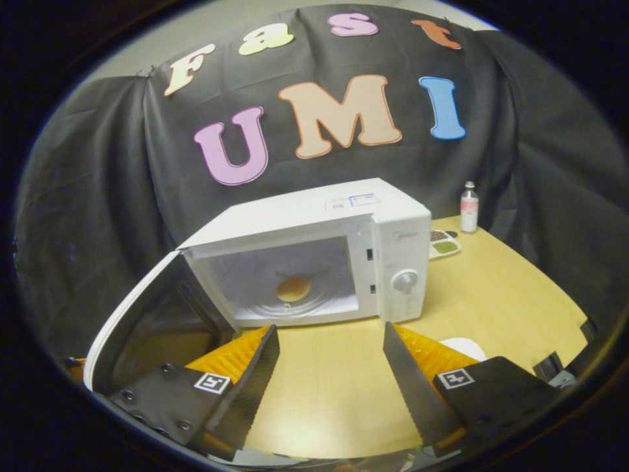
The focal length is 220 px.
The real-world distance between the bottle seen at x=469, y=207 and pixel x=306, y=332 is approximately 62.5 cm.
From the viewpoint of this photo, the bench seen at x=498, y=295 is 31.3 cm away.
The camera sees the food seen at x=293, y=286 at a depth of 46.5 cm.
